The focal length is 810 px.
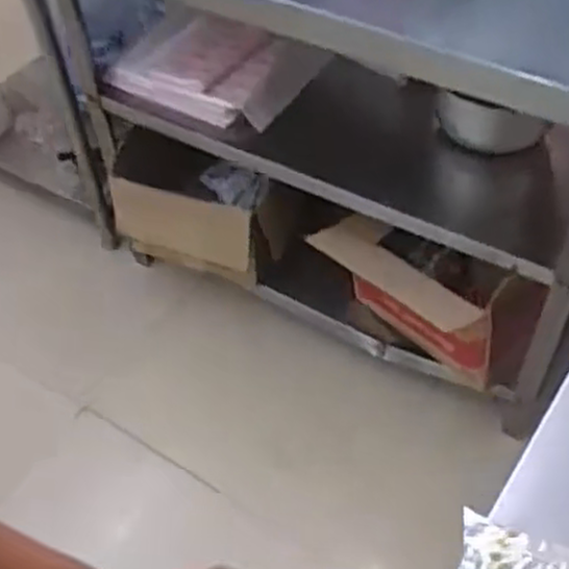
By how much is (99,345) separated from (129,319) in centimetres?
13.1

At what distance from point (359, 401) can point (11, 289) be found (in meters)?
1.155

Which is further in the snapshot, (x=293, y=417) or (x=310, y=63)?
(x=293, y=417)

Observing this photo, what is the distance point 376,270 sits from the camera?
5.181 ft

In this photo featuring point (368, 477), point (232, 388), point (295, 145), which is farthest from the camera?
point (232, 388)

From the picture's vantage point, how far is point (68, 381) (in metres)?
2.490

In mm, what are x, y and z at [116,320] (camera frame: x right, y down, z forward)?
(-514, 112, 2459)

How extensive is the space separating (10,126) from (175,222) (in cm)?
62.6

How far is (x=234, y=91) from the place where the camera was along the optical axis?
1.645m

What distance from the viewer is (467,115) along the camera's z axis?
5.151 feet

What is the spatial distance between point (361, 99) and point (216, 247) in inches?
17.36

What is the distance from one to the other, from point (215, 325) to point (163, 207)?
0.666 metres

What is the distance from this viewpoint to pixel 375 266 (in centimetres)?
158.4

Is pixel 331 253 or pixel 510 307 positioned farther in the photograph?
pixel 331 253

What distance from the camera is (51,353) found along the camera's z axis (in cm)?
251.3

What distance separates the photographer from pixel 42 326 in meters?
2.519

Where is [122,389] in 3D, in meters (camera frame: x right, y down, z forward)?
(-0.494, 0.321, 2.443)

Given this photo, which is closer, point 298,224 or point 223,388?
point 298,224

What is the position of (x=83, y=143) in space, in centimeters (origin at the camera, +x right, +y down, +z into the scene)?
(-48.5, -33.8, 197.8)

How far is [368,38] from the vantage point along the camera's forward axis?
1.134 meters

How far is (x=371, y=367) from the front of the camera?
7.102ft

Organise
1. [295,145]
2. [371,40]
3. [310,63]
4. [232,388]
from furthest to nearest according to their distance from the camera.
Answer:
[232,388] > [295,145] > [310,63] > [371,40]

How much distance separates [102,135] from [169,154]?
0.966ft
